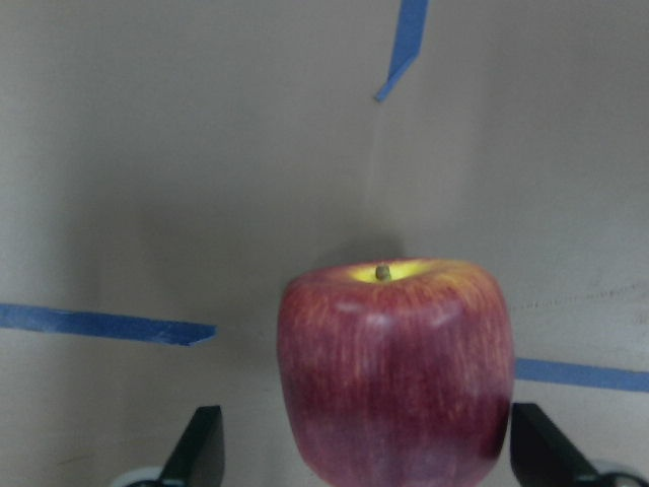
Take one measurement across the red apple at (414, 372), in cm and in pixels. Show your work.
Actual size ≈ 7.5 cm
Endpoints: (281, 372), (513, 372)
Size in pixels = 513 − 281 = 232 px
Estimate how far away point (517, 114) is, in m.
0.18
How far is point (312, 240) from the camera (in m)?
0.18
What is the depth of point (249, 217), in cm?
17.9
